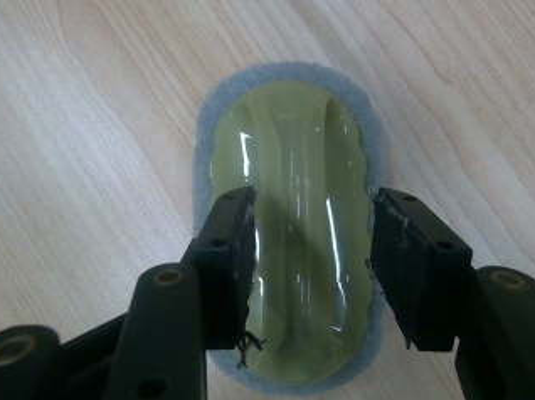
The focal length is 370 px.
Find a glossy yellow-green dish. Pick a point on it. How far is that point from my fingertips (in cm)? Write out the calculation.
Where the fingertips would meet: pixel (307, 229), depth ≈ 11.2 cm
Glossy yellow-green dish: pixel (288, 152), depth ≈ 12.9 cm
Ahead = object depth - fingertip depth = 12.9 - 11.2 = 1.7 cm
Right of the fingertips ≈ -0.5 cm
Down from the fingertips ≈ -2.6 cm
Straight-line distance = √(ahead² + right² + down²) = √(1.7² + (-0.5)² + (-2.6)²) = 3.1 cm
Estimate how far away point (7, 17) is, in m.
0.17
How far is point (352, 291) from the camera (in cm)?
13.2
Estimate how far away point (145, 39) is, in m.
0.17
